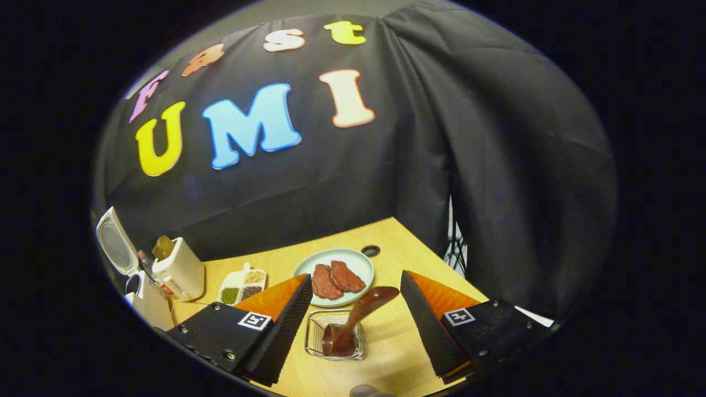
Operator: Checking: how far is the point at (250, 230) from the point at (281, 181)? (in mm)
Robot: Roughly 257 mm.
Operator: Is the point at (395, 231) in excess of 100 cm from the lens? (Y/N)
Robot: N.
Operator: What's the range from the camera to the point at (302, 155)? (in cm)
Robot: It's 59.7 cm away.
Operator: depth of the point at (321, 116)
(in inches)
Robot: Maybe 22.5 in.
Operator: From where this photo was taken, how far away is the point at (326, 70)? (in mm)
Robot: It's about 514 mm away.
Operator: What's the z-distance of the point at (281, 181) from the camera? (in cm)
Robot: About 59.7 cm from the camera.
